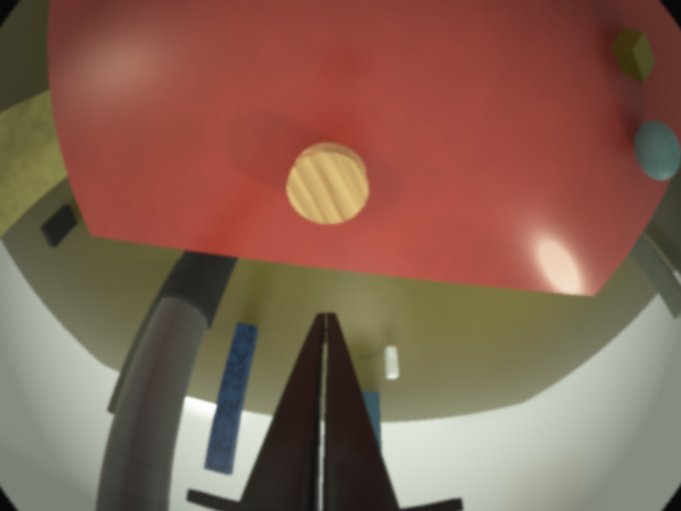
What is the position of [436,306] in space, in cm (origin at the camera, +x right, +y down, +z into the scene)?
(56.1, 29.6, 139.6)

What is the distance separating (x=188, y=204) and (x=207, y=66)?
0.129 metres

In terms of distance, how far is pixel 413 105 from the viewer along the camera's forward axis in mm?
156

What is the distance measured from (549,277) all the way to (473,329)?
1549 mm

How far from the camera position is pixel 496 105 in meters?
0.147

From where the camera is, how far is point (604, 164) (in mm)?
158

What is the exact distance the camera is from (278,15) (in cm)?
11.2

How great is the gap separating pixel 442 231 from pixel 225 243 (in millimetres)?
216

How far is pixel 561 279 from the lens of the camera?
278mm

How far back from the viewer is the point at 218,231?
0.234 meters

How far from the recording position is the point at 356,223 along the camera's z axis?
0.745ft

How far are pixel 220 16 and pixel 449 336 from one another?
6.263 feet

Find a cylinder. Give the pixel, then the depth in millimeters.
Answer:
[327,184], 176 millimeters

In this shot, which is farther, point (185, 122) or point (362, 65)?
point (185, 122)

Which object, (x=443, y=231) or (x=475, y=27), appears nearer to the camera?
(x=475, y=27)

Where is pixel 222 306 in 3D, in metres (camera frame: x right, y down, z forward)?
(-0.724, 0.313, 1.434)

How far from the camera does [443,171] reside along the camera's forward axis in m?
0.190

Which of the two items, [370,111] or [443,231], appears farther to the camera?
[443,231]
